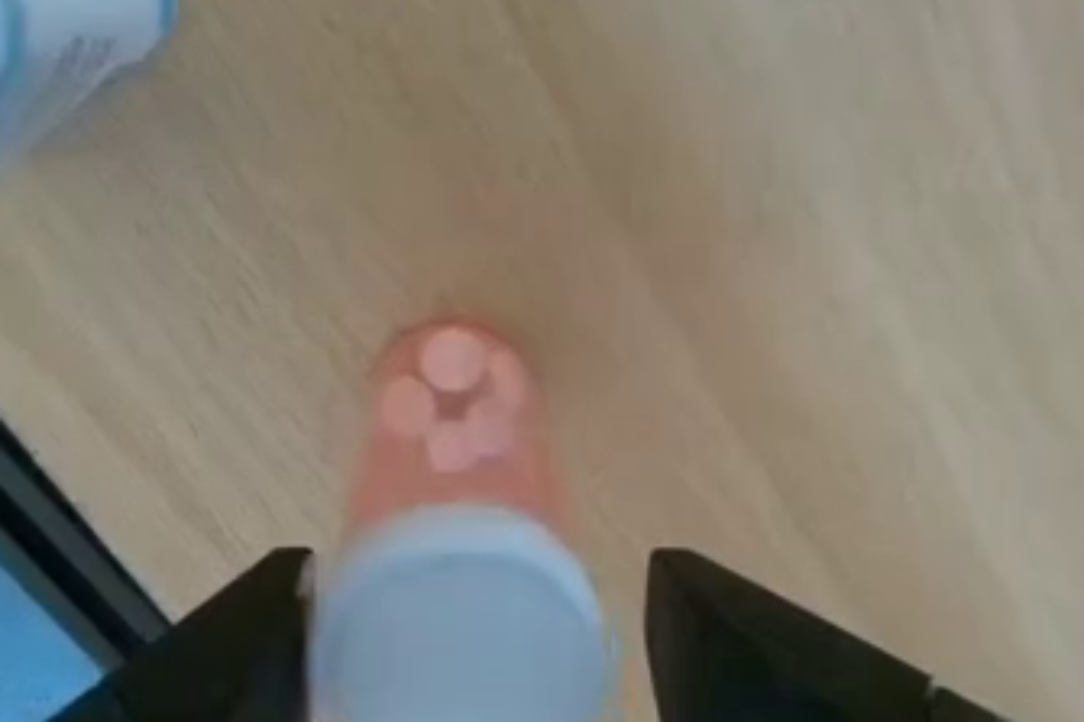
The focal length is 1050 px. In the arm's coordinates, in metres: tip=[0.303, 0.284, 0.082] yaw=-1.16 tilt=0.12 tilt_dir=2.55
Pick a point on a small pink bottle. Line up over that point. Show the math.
Small pink bottle: at (457, 558)
Spot straight below the gripper: (506, 589)
Error right in the image ~ -0.004 m
Error up in the image ~ 0.015 m
Image right, in the arm's axes = (cos(yaw), sin(yaw)) = (cos(-1.16), sin(-1.16)) = (0.399, -0.917)
Image up, in the arm's axes = (-sin(yaw), cos(yaw)) = (0.917, 0.399)
Move = error right * image right + error up * image up = -0.004 * (0.399, -0.917) + 0.015 * (0.917, 0.399) = (0.012, 0.010) m
Goal = tip + move = (0.303, 0.284) + (0.012, 0.010) = (0.315, 0.294) m
Length of the move = sqrt(0.012**2 + 0.010**2) = 0.016 m
Lined up before the move (within 0.02 m)? 0.016 < 0.02, so yes
